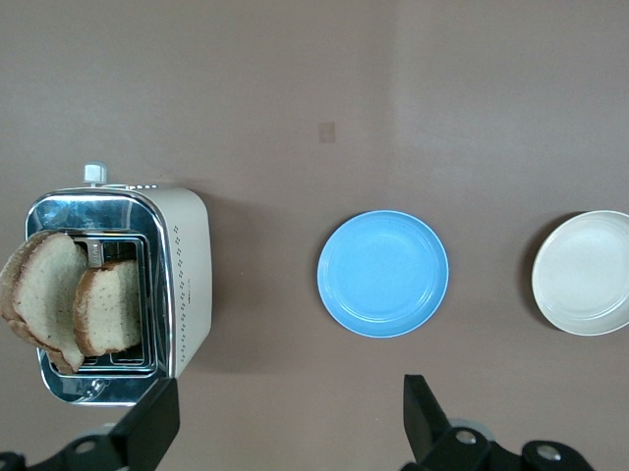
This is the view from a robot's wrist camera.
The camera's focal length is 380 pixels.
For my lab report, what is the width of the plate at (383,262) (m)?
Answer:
0.199 m.
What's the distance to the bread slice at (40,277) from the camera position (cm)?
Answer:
36.0 cm.
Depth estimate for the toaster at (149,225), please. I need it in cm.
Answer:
40.0 cm.
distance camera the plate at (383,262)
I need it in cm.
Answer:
58.7 cm.
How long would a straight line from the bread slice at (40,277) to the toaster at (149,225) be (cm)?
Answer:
10.9 cm.
